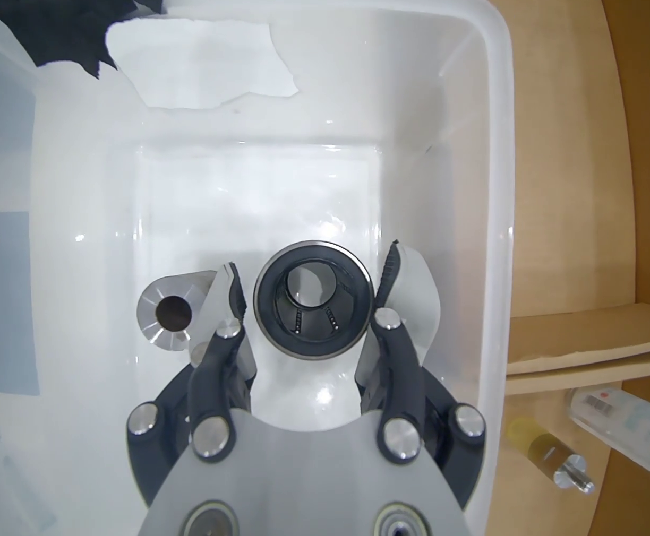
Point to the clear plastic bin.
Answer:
(497, 153)

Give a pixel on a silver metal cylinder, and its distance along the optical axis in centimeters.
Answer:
[171, 312], 12.7 centimeters

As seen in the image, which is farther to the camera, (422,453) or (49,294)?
(49,294)

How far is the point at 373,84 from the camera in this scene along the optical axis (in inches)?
4.59

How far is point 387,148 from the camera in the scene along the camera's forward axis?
0.171m

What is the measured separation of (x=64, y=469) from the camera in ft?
0.409

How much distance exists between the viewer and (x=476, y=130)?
89mm

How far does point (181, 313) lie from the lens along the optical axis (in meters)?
0.129

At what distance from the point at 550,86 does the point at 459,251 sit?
0.195 meters

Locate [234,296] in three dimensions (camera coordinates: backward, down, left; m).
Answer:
(-0.105, 0.012, 0.038)

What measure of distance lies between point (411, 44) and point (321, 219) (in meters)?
0.106

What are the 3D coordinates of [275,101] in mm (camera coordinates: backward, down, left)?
(-128, -87, 27)

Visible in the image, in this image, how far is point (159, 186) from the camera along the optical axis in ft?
0.551

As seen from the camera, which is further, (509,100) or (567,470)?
(567,470)

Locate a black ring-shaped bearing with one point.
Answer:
(313, 305)

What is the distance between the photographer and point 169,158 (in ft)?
0.548

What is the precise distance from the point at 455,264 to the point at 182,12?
0.134 meters

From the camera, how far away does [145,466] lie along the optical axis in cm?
5.8

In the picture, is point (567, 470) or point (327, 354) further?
point (567, 470)

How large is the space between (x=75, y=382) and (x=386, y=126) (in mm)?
246
